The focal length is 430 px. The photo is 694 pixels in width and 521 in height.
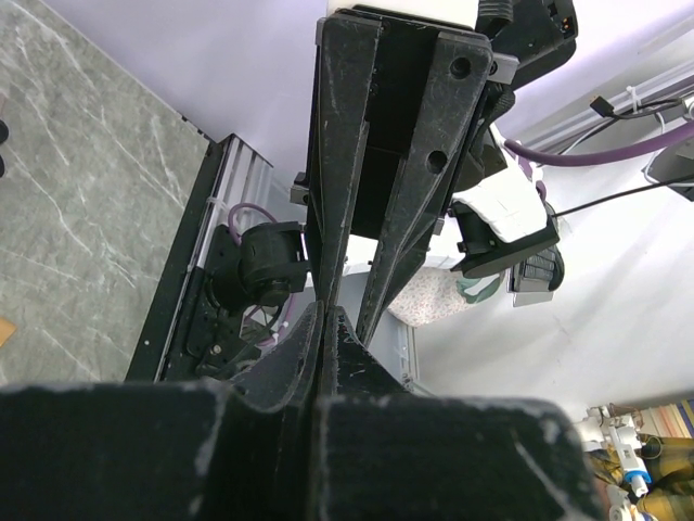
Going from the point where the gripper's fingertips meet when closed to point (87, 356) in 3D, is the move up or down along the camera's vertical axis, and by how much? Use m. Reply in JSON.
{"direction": "down", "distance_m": 0.071}

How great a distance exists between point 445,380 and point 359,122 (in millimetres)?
1597

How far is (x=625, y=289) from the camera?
1.191 m

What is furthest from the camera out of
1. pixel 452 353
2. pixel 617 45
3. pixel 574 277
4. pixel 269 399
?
pixel 452 353

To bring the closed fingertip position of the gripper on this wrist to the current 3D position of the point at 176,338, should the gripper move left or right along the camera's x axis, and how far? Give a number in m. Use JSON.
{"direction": "left", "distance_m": 0.188}

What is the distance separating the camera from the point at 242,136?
0.717 m

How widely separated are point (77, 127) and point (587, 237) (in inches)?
41.49

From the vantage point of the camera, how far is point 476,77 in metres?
0.150

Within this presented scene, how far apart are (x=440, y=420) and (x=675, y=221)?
1.212 meters

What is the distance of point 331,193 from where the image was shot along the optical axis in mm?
161

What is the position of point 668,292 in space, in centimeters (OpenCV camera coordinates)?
(92.1, 8.4, 119.8)

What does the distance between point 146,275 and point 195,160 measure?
21.3cm

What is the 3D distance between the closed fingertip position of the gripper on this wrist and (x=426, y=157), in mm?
69

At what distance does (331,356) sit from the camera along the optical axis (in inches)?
3.77

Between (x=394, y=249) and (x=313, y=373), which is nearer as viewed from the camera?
(x=313, y=373)

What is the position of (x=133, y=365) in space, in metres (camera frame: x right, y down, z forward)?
(-0.220, 0.106, 0.438)

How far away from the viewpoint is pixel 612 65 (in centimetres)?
64.4

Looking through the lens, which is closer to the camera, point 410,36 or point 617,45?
point 410,36

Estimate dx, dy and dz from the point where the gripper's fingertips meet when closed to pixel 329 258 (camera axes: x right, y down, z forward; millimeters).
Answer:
(0, -19, 9)

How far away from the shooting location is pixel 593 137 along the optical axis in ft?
2.364

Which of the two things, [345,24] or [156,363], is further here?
[156,363]

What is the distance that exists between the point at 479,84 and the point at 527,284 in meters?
0.594

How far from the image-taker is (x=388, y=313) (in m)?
0.934

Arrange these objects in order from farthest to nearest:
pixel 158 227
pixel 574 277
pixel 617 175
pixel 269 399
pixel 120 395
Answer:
1. pixel 574 277
2. pixel 617 175
3. pixel 158 227
4. pixel 269 399
5. pixel 120 395

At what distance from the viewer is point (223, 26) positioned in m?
0.568

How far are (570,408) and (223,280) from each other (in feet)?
6.175

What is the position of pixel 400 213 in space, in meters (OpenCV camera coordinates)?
(0.021, -0.019, 0.160)
